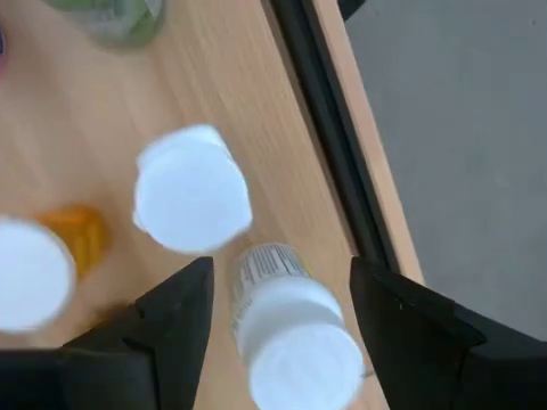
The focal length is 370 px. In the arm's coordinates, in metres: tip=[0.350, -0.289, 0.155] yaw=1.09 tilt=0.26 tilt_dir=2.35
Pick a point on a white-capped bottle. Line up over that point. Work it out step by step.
White-capped bottle: pixel (294, 331)
Where the gripper would land: (255, 217)
Offset right in the image ≈ 0.006 m
Offset up in the image ≈ -0.027 m
Image right, in the arm's axes = (cos(yaw), sin(yaw)) = (cos(1.09), sin(1.09)) = (0.462, 0.887)
Image up, in the arm's axes = (-sin(yaw), cos(yaw)) = (-0.887, 0.462)
Move = offset right * image right + offset up * image up = 0.006 * (0.462, 0.887) + (-0.027) * (-0.887, 0.462) = (0.027, -0.007) m
New position = tip + move = (0.350, -0.289) + (0.027, -0.007) = (0.377, -0.296) m
Distance to move = sqrt(0.027^2 + (-0.007)^2) = 0.028 m
Lined up to begin with (within 0.02 m)? 0.028 >= 0.02, so no
